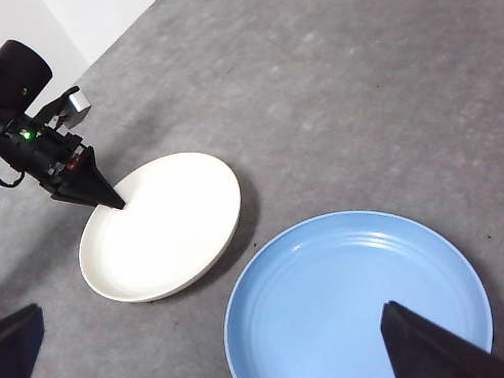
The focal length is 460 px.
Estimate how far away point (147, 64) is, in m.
0.794
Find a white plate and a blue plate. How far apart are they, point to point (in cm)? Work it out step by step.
White plate: at (168, 223), depth ≈ 52.1 cm
Blue plate: at (358, 325), depth ≈ 37.1 cm
Offset across the image ≈ 18.2 cm
Depth offset = 52.1 − 37.1 = 15.0 cm
Total distance = √(offset across the image² + depth offset²) = √(18.2² + 15.0²) = 23.6 cm
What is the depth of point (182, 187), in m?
0.546
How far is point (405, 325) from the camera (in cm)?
10.8
